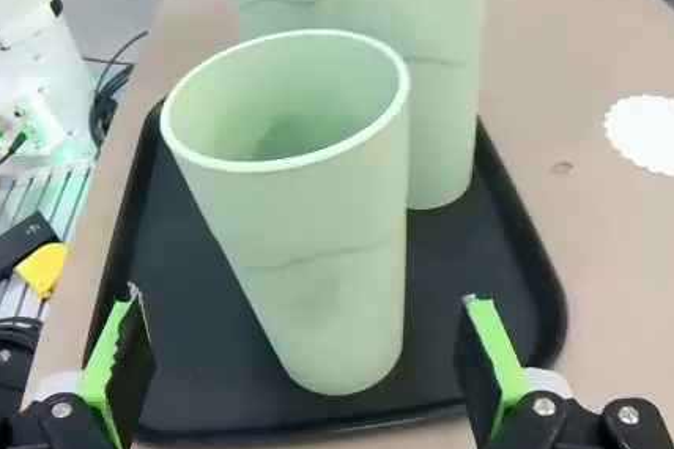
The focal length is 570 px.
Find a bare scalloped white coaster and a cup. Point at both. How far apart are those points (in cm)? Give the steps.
Bare scalloped white coaster: pixel (655, 131), depth: about 37.0 cm
Cup: pixel (284, 131), depth: about 25.0 cm
Gap across the image: about 27.4 cm
Depth gap = 37.0 - 25.0 = 12.0 cm
Distance = sqrt(gap across the image^2 + depth gap^2) = sqrt(27.4^2 + 12.0^2) = 29.9 cm
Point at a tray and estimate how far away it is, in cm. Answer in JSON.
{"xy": [221, 391], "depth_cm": 27.5}
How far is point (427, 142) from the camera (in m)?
0.318
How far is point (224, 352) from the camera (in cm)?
29.4
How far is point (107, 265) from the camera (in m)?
0.344
